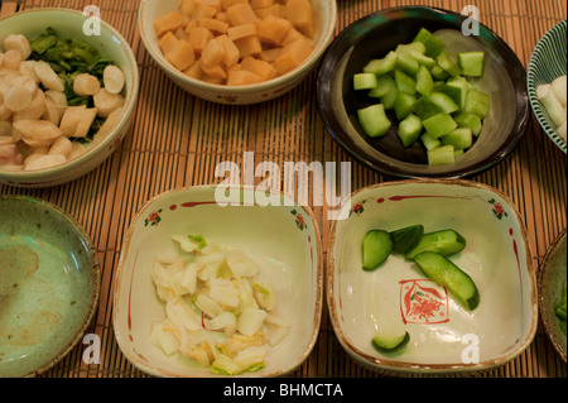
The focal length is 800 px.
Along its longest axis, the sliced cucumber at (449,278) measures 5 cm.
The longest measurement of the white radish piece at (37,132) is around 3 cm.
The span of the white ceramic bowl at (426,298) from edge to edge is 14 cm.
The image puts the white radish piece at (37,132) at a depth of 56 cm.
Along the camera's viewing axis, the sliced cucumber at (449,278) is 54 cm out.
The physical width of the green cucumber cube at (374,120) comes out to 2 cm.
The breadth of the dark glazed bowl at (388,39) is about 16 cm.
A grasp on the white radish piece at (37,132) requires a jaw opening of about 2 cm.
